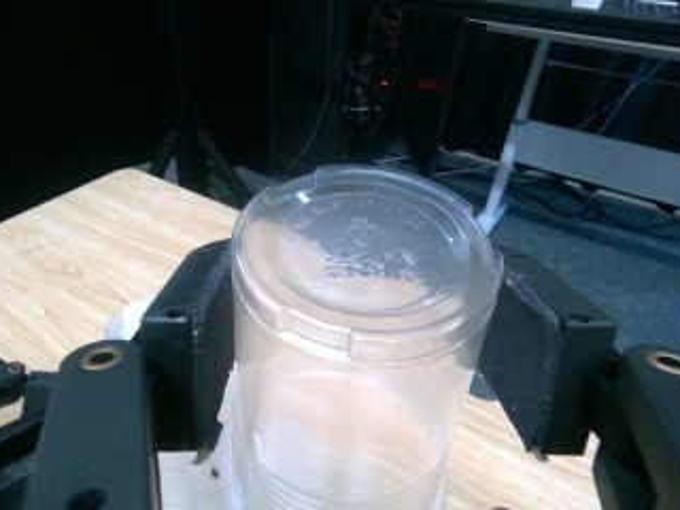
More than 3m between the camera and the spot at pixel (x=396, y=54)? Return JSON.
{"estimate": false}
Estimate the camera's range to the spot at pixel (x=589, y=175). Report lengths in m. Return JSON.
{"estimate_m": 1.52}
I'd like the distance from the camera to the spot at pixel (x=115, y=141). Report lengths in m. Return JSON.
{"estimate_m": 1.39}
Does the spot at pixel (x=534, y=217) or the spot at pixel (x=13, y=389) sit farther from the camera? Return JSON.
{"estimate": "spot at pixel (x=534, y=217)"}
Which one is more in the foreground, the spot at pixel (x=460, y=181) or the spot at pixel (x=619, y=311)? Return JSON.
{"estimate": "spot at pixel (x=619, y=311)"}
